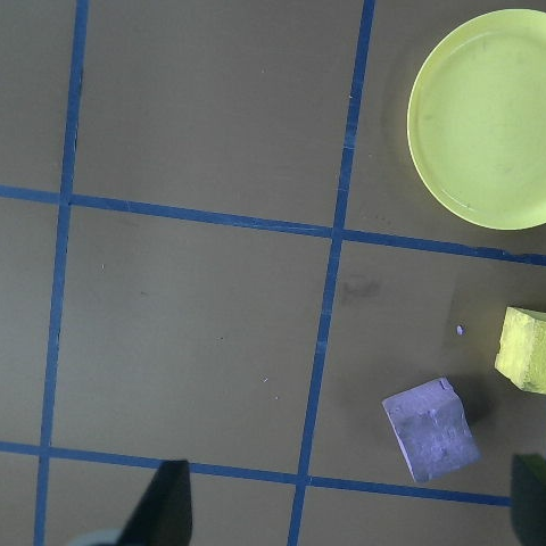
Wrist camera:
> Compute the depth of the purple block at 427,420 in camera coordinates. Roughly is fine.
It's roughly 45cm from the lens.
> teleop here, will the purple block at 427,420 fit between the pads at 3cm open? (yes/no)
No
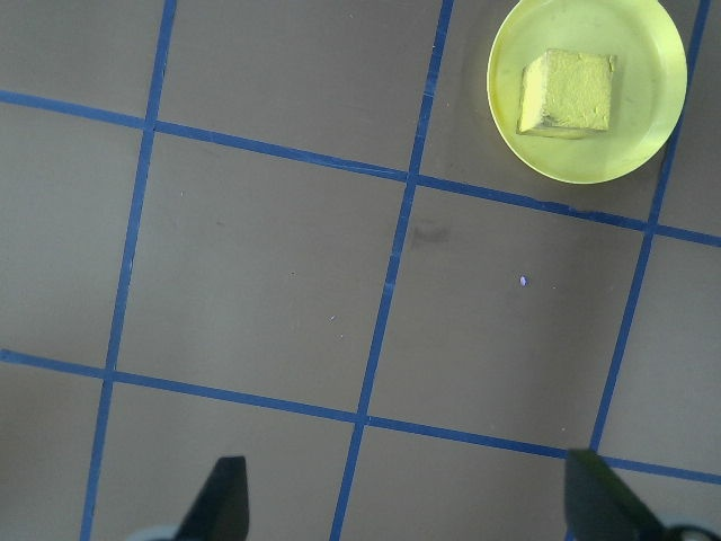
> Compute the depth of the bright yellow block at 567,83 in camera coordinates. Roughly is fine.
It's roughly 42cm from the lens.
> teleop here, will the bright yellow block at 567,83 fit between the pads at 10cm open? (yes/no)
Yes
